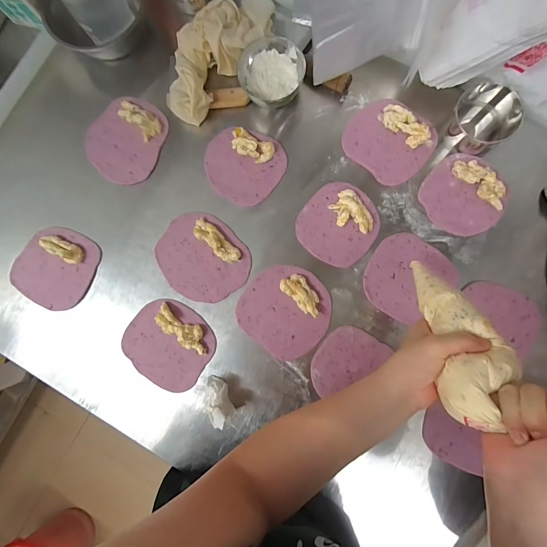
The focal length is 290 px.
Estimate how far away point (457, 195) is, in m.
0.482
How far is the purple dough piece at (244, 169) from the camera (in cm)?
52.5
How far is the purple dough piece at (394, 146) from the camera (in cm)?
50.2
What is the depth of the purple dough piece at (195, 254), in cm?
51.1
